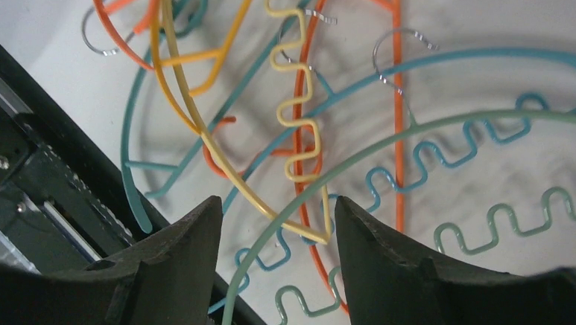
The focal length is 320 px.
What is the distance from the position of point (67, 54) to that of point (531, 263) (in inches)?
19.79

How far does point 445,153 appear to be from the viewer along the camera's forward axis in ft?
0.973

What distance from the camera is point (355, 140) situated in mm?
305

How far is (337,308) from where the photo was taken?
32.1 centimetres

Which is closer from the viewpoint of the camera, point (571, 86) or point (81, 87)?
point (571, 86)

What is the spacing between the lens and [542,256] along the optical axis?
0.298m

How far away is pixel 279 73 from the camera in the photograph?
0.304 m

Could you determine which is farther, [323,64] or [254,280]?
[254,280]

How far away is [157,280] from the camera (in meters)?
0.069

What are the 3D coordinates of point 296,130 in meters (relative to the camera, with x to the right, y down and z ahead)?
(0.008, -0.029, 0.294)

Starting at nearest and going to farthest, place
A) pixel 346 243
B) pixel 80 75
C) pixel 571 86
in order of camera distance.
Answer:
pixel 346 243 → pixel 571 86 → pixel 80 75

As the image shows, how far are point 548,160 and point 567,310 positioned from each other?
1.066 ft

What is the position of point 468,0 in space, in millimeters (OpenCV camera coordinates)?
(156, -141, 279)

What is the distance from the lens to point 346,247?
12.3 centimetres

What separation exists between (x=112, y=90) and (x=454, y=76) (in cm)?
33.2

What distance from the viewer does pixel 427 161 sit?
299 millimetres

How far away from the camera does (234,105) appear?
0.313 metres

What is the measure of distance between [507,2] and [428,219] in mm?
201

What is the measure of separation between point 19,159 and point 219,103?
22.9 centimetres

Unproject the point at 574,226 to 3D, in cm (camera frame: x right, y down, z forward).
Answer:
(25.9, 5.8, 29.2)

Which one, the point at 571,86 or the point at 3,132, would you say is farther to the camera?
the point at 3,132

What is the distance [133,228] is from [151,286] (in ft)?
1.040

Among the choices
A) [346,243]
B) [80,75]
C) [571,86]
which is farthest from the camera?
[80,75]
